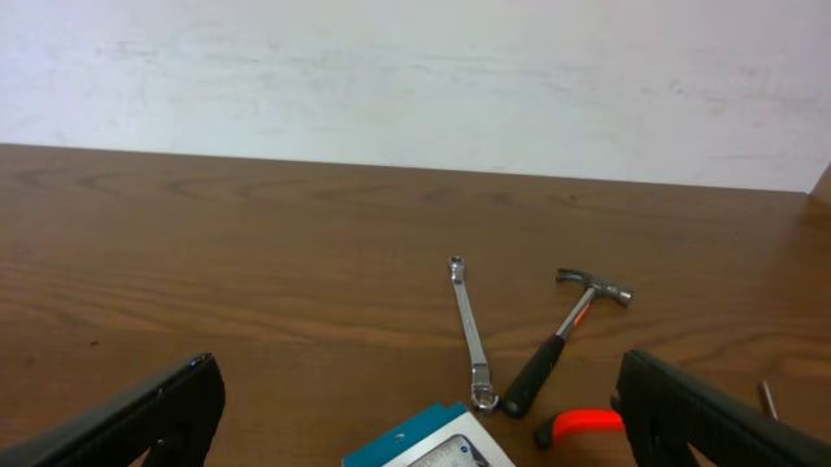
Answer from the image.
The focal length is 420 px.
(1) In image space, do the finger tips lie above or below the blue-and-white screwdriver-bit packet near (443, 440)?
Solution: The finger tips appear above the blue-and-white screwdriver-bit packet near (443, 440) in the picture.
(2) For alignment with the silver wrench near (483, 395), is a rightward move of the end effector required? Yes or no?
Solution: yes
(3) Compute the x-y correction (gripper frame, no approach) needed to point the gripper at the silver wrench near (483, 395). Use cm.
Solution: It's 4.8 centimeters to the right and 15.1 centimeters down.
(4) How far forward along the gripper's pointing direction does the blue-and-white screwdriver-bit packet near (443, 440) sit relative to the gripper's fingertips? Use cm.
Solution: Approx. 9.5 centimeters.
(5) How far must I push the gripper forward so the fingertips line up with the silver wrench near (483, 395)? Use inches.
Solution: 5.7 inches ahead.
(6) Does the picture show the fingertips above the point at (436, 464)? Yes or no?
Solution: Yes.
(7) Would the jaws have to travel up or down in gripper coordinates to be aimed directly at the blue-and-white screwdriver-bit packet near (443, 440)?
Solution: Move the gripper down.
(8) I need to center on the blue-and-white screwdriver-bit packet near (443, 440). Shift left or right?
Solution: Right.
